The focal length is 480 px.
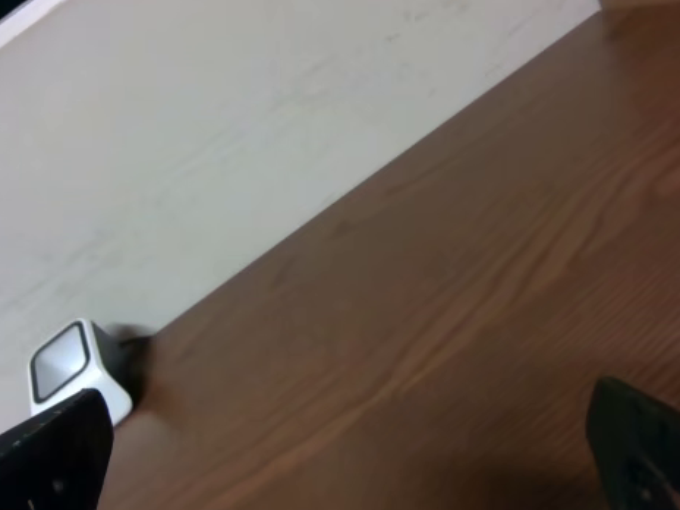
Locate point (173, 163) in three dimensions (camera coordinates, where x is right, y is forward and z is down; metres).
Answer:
(-0.197, 0.561, -0.108)

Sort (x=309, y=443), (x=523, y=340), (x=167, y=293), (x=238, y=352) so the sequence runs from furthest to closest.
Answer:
1. (x=167, y=293)
2. (x=238, y=352)
3. (x=309, y=443)
4. (x=523, y=340)

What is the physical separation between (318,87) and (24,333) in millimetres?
476

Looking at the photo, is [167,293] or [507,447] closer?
[507,447]

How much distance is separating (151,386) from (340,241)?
0.264 meters

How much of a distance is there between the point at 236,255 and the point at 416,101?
0.306 meters

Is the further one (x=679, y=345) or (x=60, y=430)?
(x=679, y=345)

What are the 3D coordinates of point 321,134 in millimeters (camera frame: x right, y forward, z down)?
(-23, 593, -151)

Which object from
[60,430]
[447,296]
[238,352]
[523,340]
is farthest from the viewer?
[238,352]

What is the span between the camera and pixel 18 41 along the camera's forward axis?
1.592 ft

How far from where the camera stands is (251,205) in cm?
60.3

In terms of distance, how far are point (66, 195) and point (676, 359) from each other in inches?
23.13

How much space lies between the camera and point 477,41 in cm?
60.0

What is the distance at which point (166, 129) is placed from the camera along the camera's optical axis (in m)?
0.546

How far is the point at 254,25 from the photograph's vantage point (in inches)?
20.88

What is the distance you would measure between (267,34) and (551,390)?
0.471 m

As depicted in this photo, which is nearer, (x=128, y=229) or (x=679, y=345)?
(x=679, y=345)

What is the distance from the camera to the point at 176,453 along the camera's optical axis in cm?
40.8

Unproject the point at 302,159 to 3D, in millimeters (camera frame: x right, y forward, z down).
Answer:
(-47, 598, -121)

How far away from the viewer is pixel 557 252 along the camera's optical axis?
0.336 m

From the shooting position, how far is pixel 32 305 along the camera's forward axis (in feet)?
1.906

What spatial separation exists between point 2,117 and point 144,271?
0.737 ft

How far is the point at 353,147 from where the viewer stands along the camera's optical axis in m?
0.610
